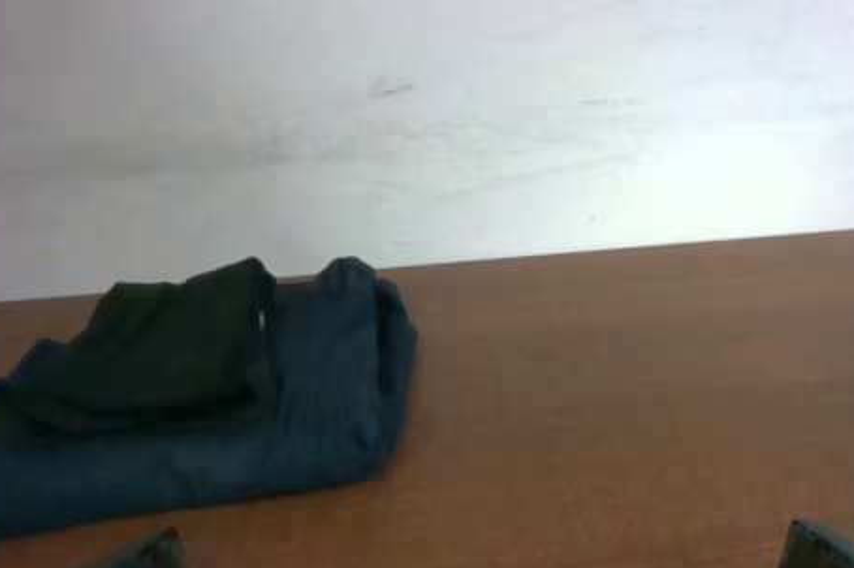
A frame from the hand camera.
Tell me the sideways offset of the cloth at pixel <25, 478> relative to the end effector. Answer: 247 millimetres to the left to line up with the cloth at pixel <25, 478>.
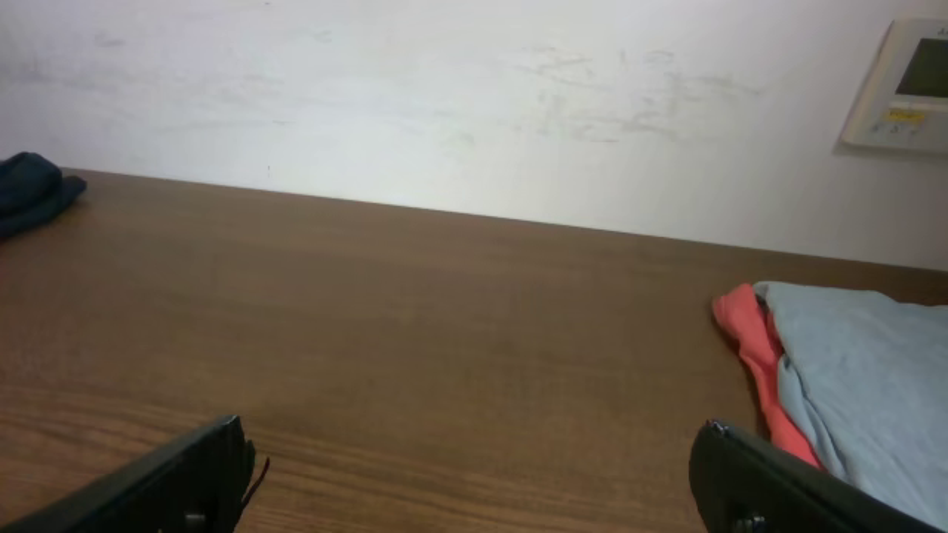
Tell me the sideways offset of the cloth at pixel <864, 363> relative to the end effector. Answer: 293 millimetres to the right to line up with the cloth at pixel <864, 363>.
